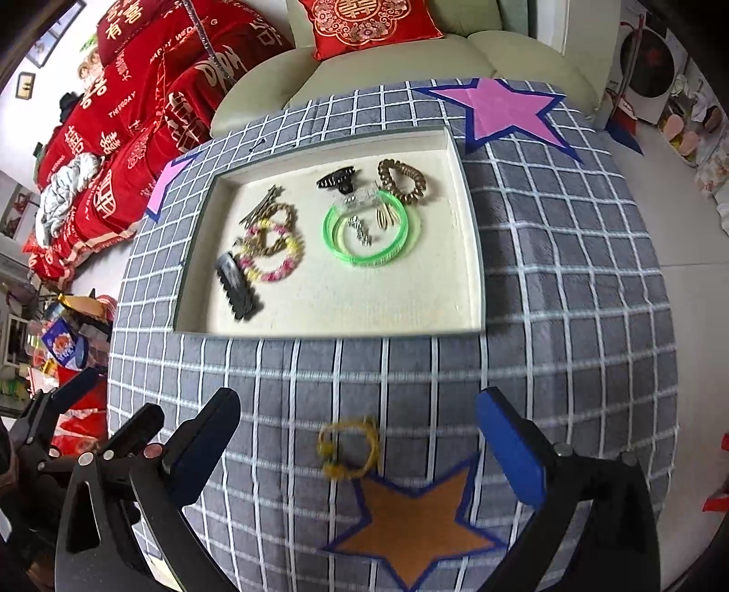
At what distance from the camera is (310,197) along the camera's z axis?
28.0 cm

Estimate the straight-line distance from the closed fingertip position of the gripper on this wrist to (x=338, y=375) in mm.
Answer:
98

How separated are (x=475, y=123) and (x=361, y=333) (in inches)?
11.14

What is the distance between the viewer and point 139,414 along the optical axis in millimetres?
113

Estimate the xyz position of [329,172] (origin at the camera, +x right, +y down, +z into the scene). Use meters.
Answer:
(-0.031, -0.155, 0.285)

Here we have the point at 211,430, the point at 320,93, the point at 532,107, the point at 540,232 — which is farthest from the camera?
the point at 320,93

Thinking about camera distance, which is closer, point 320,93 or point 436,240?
point 436,240

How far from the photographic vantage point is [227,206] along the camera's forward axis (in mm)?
316

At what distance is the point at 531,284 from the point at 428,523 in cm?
21.3

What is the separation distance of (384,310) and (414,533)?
0.630ft

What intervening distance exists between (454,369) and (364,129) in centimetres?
29.3

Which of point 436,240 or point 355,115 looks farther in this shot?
point 355,115

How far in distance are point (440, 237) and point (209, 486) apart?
1.124 ft

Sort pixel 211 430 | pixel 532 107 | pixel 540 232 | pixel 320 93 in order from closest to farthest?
pixel 211 430
pixel 540 232
pixel 532 107
pixel 320 93

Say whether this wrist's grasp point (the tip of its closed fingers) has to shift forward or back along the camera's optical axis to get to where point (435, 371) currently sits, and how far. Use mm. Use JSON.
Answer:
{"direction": "forward", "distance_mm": 76}

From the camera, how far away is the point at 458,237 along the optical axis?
228 mm

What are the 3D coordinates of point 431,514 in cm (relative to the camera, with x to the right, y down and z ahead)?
(5.9, 16.2, 17.4)

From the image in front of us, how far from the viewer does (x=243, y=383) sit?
9.69 inches

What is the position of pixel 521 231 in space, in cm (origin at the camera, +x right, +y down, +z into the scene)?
(14.7, -7.1, 21.3)

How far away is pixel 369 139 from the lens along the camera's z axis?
0.254 metres

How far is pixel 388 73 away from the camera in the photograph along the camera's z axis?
1.544 feet

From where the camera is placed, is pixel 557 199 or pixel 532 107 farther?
pixel 532 107

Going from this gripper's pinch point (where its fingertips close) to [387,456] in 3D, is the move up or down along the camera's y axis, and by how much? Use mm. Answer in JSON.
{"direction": "down", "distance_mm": 78}

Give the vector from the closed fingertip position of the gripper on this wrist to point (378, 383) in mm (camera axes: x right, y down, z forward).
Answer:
(16, 20, 86)

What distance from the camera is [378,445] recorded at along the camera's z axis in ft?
0.655

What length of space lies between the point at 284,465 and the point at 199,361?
145 millimetres

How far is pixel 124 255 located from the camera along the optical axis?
1.330m
